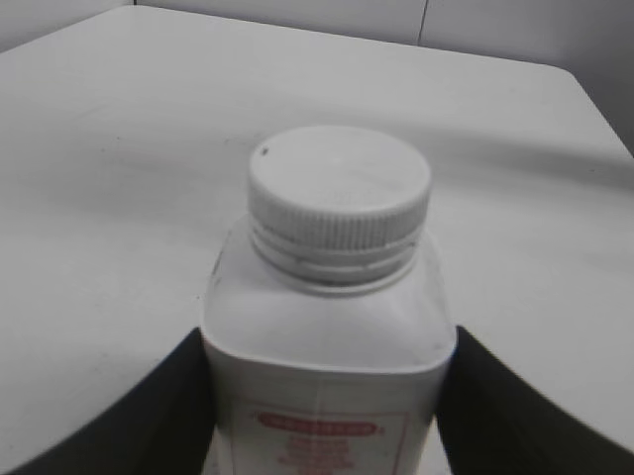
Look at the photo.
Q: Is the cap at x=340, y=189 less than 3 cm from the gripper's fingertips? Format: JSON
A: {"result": false}
